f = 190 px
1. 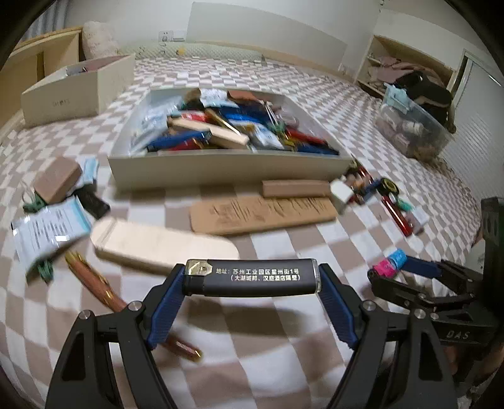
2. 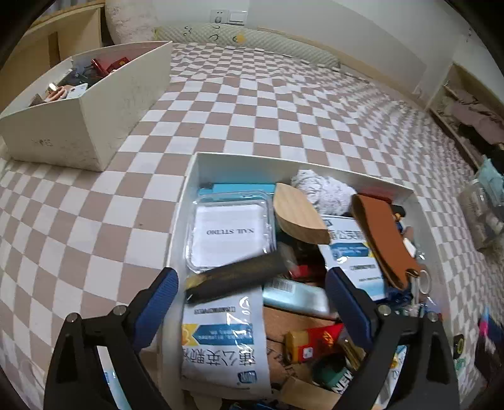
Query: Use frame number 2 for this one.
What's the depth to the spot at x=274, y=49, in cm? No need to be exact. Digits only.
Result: 61
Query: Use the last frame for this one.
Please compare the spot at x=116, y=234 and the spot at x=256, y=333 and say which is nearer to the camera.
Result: spot at x=256, y=333
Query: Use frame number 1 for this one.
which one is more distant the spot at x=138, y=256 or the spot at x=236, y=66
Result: spot at x=236, y=66
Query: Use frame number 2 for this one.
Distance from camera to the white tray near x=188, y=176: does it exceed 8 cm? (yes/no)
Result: yes
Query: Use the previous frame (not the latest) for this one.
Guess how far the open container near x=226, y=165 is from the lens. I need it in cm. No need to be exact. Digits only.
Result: 20
